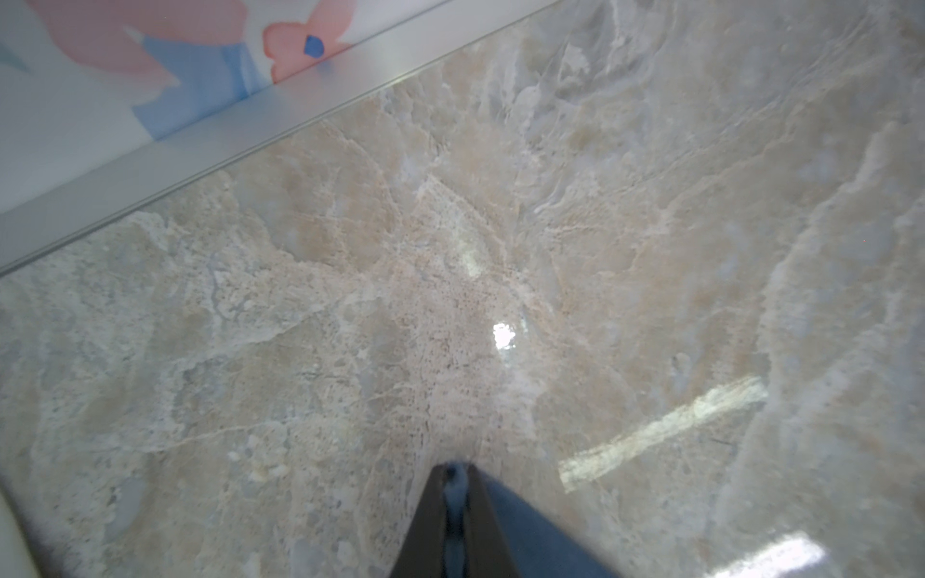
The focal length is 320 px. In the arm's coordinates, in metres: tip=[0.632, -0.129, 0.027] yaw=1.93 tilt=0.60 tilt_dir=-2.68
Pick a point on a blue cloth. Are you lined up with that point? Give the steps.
Blue cloth: pixel (525, 530)
Where the gripper would land, going straight down: (457, 469)
Error right in the image ≈ 0.021 m
Error up in the image ≈ -0.015 m
Image right, in the arm's axes = (cos(yaw), sin(yaw)) = (cos(1.93), sin(1.93)) = (-0.352, 0.936)
Image up, in the arm's axes = (-sin(yaw), cos(yaw)) = (-0.936, -0.352)
Move = error right · image right + error up · image up = 0.021 · (-0.352, 0.936) + (-0.015) · (-0.936, -0.352) = (0.007, 0.025) m
Target = tip + move = (0.632, -0.129) + (0.007, 0.025) = (0.639, -0.104) m
Distance to move = √(0.007² + 0.025²) = 0.026 m
Lined up (within 0.02 m)? 0.026 ≥ 0.02, so no
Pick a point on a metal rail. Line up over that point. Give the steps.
Metal rail: pixel (251, 140)
Where the gripper would land, going straight down: (457, 469)
Error right in the image ≈ -0.075 m
Error up in the image ≈ 0.105 m
Image right, in the arm's axes = (cos(yaw), sin(yaw)) = (cos(1.93), sin(1.93)) = (-0.352, 0.936)
Image up, in the arm's axes = (-sin(yaw), cos(yaw)) = (-0.936, -0.352)
Move = error right · image right + error up · image up = -0.075 · (-0.352, 0.936) + 0.105 · (-0.936, -0.352) = (-0.072, -0.107) m
Target = tip + move = (0.632, -0.129) + (-0.072, -0.107) = (0.560, -0.236) m
Distance to move = √((-0.072)² + (-0.107)²) = 0.129 m
Lined up before the move (within 0.02 m)? 0.129 ≥ 0.02, so no
